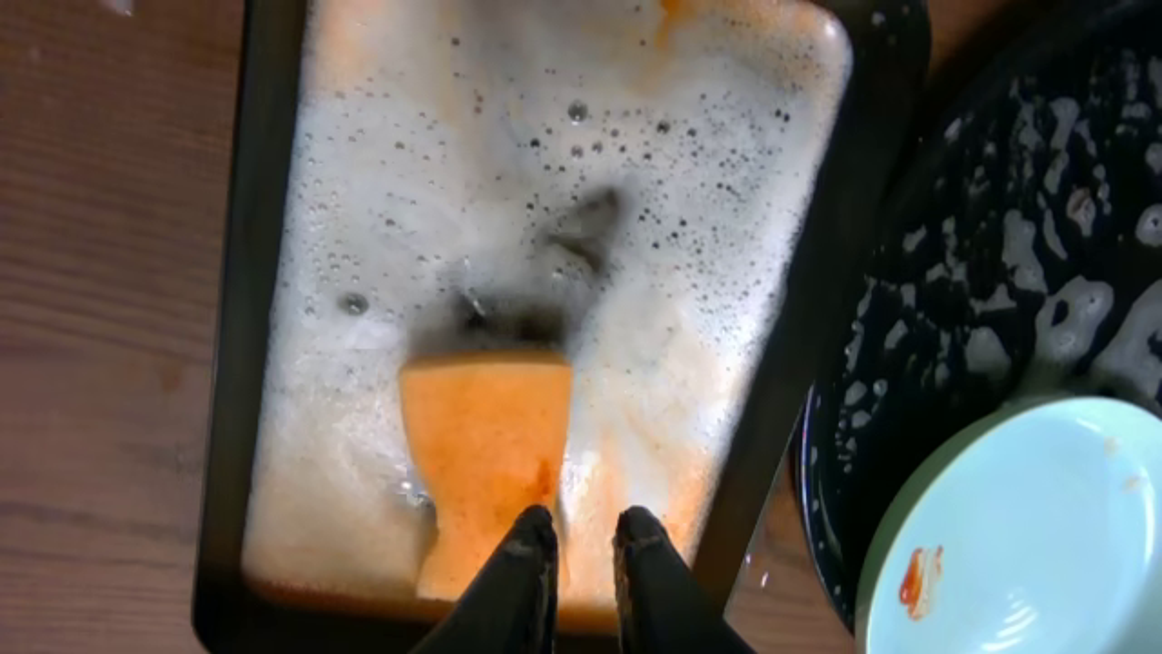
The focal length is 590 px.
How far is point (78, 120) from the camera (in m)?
0.179
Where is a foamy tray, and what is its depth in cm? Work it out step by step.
Pixel: (578, 173)
Edge pixels: (222, 324), (836, 324)
Apparent size = 836 − 222 = 614 px
Physical size ≈ 22.0 cm
Depth = focal length × physical size / apparent size = 590 × 22.0 / 614 = 21.1 cm
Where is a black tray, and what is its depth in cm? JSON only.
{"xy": [240, 624], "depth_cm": 22.3}
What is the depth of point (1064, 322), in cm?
24.8
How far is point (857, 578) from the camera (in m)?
0.265
